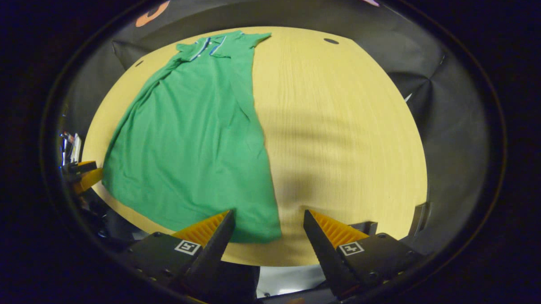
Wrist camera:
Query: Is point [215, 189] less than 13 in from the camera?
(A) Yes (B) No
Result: (A)
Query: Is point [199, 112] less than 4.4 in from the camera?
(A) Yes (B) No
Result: (B)
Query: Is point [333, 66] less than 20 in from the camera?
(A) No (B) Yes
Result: (B)
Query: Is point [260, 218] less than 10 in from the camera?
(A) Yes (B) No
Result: (A)
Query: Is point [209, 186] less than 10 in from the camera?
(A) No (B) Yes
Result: (B)
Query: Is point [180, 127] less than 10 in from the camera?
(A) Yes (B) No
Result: (A)
